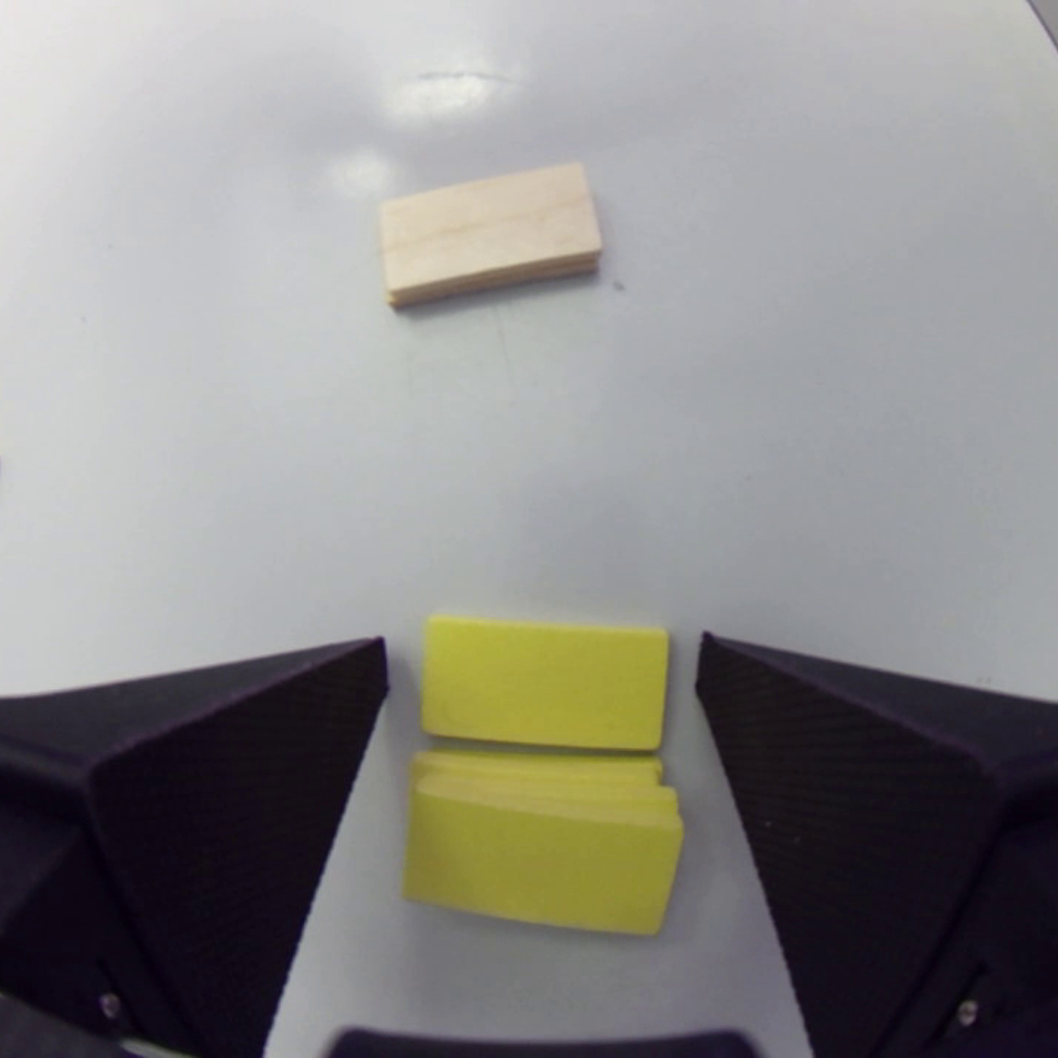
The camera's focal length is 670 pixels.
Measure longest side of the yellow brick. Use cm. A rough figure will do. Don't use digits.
Four centimetres
